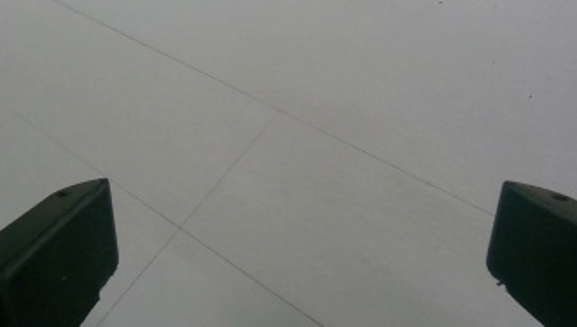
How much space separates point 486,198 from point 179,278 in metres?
0.16

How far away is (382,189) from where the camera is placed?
20.5cm

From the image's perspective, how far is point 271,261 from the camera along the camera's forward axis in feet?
0.60

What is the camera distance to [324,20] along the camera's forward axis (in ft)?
0.92

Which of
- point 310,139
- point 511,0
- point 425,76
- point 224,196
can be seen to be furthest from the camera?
point 511,0

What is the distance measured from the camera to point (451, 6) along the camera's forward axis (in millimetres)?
286

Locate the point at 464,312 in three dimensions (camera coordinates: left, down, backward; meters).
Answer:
(-0.078, 0.066, -0.172)

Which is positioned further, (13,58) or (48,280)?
(13,58)

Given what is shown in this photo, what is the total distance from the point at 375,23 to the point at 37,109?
237mm

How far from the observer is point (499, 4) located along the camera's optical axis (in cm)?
28.6

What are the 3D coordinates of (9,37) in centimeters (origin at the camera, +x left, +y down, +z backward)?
(21.0, -9.5, -27.4)

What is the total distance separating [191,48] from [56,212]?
215mm

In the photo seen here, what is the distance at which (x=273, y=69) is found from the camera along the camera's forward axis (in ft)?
0.83

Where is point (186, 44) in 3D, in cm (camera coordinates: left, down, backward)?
(7.3, -8.5, -26.8)

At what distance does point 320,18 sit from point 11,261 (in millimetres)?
263

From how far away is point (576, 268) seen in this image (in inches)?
2.79

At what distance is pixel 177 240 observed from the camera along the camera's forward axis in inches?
7.49

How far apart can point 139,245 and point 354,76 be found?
0.542 feet

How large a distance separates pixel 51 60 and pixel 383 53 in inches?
9.15

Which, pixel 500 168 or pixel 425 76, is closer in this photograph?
pixel 500 168

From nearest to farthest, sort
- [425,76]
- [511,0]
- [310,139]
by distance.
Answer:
[310,139], [425,76], [511,0]

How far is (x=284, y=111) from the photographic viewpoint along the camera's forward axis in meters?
0.23

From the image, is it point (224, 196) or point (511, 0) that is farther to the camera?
point (511, 0)
